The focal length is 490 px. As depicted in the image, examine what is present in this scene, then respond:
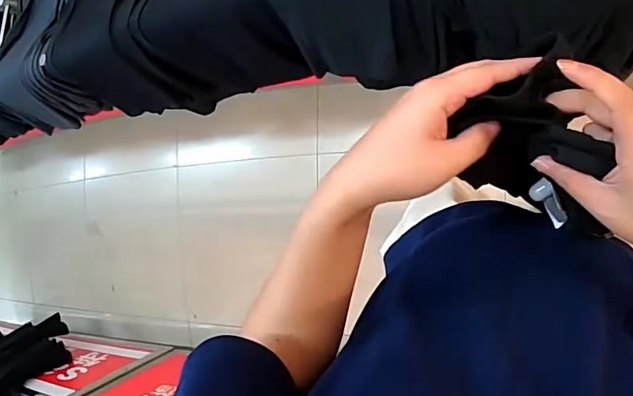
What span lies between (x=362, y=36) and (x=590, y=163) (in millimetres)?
528

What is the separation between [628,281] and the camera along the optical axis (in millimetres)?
361

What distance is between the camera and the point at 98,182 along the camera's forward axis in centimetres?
195.8

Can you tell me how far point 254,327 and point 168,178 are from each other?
1.528m

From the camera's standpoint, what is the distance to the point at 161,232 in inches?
72.71

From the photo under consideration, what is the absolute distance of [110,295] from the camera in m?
1.961

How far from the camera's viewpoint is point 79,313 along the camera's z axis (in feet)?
6.724

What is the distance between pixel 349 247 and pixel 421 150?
99 mm

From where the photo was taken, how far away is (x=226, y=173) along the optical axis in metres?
1.740

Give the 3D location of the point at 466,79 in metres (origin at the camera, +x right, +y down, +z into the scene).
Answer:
(0.093, -0.079, 0.301)

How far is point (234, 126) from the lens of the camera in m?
1.693

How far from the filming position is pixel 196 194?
1.775 m

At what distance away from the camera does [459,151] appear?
311mm

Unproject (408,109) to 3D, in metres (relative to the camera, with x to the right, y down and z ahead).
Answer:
(0.058, -0.058, 0.309)

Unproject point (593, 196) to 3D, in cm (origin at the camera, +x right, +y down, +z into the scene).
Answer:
(17.9, -0.5, 28.4)
